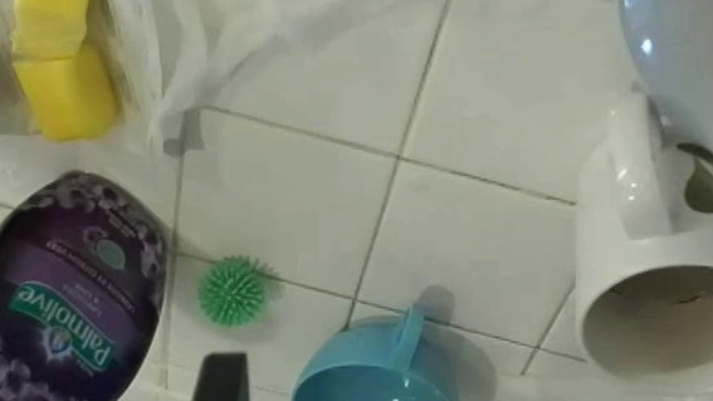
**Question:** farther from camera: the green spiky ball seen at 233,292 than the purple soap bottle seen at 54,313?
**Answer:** Yes.

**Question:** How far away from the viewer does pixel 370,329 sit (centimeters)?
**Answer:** Approximately 53.3 cm.

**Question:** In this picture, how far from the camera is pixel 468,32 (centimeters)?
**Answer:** Approximately 41.6 cm.

